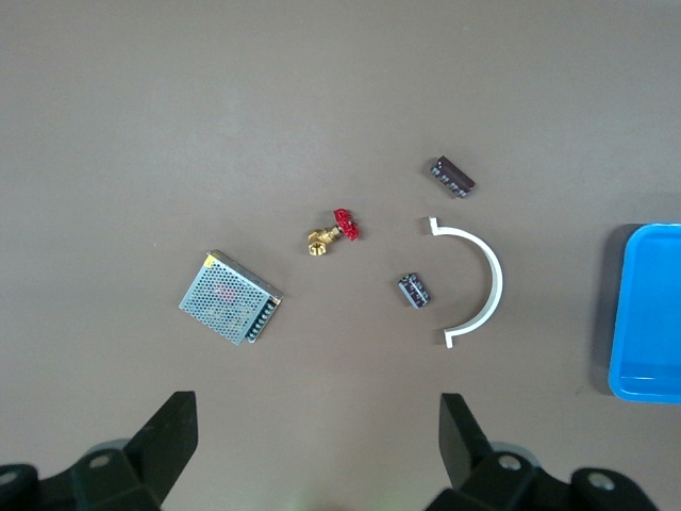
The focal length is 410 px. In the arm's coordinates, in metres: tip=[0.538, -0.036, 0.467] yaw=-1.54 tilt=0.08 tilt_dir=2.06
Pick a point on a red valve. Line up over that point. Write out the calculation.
Red valve: pixel (348, 228)
Spot straight below the gripper: (360, 261)
Error right in the picture ≈ -0.015 m
Error up in the picture ≈ 0.053 m
Picture right, in the arm's axes = (cos(yaw), sin(yaw)) = (cos(-1.54), sin(-1.54)) = (0.031, -1.000)
Picture up, in the arm's axes = (-sin(yaw), cos(yaw)) = (1.000, 0.031)
Move = error right · picture right + error up · picture up = -0.015 · (0.031, -1.000) + 0.053 · (1.000, 0.031) = (0.053, 0.017) m
Target = tip + move = (0.538, -0.036) + (0.053, 0.017) = (0.591, -0.019) m
Length of the move = √(0.053² + 0.017²) = 0.056 m
Lined up before moving (within 0.02 m)? 0.056 ≥ 0.02, so no
